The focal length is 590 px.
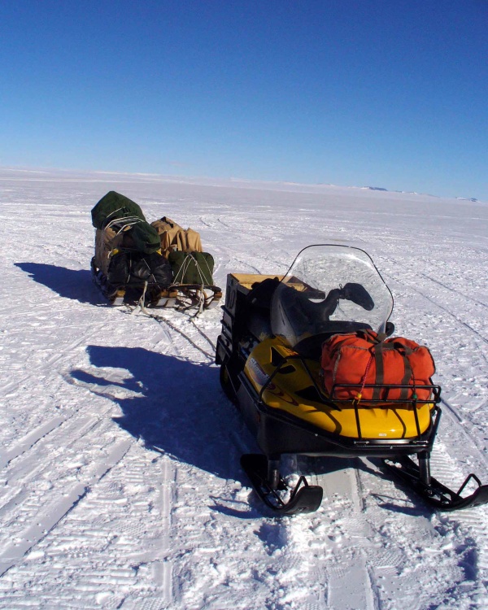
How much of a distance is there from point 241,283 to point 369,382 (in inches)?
76.2

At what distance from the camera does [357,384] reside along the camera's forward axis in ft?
9.39

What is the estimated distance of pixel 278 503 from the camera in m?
3.02

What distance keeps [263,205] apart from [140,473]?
2724cm

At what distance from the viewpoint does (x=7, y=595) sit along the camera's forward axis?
2299 millimetres

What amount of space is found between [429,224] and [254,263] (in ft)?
53.3

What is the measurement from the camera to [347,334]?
3.10m

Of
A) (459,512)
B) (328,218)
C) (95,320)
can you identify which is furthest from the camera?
(328,218)

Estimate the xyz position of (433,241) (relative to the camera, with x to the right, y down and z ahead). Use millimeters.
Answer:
(5569, -1856, 17328)

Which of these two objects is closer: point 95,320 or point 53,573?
point 53,573

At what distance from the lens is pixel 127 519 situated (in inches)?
114

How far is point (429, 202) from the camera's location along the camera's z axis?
233ft

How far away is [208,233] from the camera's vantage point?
15.0 metres

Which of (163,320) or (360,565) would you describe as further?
(163,320)

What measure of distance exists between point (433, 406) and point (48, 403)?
2.71 metres

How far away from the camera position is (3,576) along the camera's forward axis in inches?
94.8

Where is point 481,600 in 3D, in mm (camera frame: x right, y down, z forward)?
(990, 1231, 2449)

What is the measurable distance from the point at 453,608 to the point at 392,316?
5382 millimetres

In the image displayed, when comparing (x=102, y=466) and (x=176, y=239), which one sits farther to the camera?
(x=176, y=239)

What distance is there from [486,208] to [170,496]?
66.7 m

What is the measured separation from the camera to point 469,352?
20.5 feet

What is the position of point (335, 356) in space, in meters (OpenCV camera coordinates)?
(0.45, 0.26, 2.91)

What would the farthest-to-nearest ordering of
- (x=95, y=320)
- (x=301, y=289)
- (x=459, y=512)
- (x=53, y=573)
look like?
1. (x=95, y=320)
2. (x=301, y=289)
3. (x=459, y=512)
4. (x=53, y=573)
